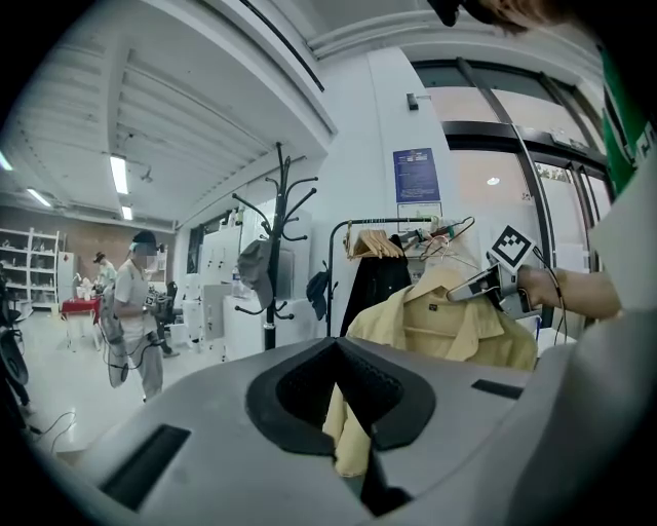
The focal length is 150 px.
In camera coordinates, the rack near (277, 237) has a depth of 62.1 centimeters.
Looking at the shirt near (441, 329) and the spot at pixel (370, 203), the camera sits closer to the shirt near (441, 329).
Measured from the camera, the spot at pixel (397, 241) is 76.2 centimeters away.
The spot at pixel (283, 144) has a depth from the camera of 151.4 centimeters.
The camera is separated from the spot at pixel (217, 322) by 96.7 centimeters.
